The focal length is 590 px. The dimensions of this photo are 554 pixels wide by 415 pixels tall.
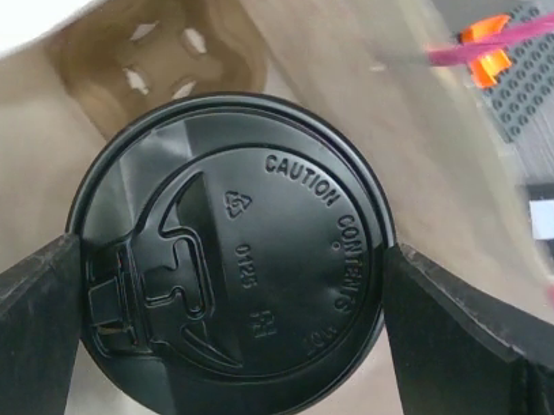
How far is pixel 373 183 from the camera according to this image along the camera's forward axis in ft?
0.48

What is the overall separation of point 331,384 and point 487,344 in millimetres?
72

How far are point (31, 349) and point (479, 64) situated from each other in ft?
1.67

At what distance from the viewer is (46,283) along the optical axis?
0.378 ft

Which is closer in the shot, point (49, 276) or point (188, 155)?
point (49, 276)

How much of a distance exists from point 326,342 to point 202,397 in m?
0.03

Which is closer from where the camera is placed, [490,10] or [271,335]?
[271,335]

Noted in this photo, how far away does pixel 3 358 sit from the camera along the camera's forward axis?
0.10 m

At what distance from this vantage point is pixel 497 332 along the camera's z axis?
0.294ft

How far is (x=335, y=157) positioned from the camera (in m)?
0.14

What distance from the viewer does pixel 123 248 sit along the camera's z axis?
14.1cm

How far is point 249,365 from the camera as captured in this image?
14.6cm

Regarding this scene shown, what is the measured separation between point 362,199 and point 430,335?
4.4cm

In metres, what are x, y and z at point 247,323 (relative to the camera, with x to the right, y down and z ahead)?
(-0.008, 0.028, 0.146)

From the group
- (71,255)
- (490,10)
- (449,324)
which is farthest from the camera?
(490,10)

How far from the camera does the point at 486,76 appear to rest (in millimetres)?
541

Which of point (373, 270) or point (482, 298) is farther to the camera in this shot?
point (373, 270)

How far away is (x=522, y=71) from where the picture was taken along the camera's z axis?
1.898 feet

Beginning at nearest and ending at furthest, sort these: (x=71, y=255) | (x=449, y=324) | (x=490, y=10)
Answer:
1. (x=449, y=324)
2. (x=71, y=255)
3. (x=490, y=10)

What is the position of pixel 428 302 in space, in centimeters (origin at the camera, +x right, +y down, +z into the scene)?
(2.8, 1.8, 11.3)

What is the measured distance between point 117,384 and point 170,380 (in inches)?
0.50

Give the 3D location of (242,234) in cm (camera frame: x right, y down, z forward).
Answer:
(-0.9, 0.7, 14.6)

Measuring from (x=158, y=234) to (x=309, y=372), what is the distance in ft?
0.17
